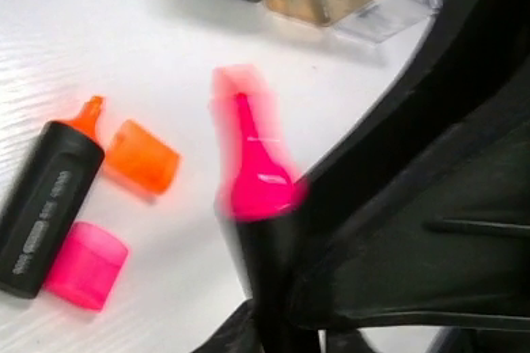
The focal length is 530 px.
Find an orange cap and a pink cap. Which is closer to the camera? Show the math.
Orange cap: pixel (139, 154), depth ≈ 25.3 cm
Pink cap: pixel (90, 261), depth ≈ 22.1 cm
Comparison: 22.1 < 25.3
Answer: pink cap
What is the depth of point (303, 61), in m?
0.397
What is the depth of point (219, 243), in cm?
29.1
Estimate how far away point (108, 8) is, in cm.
27.3
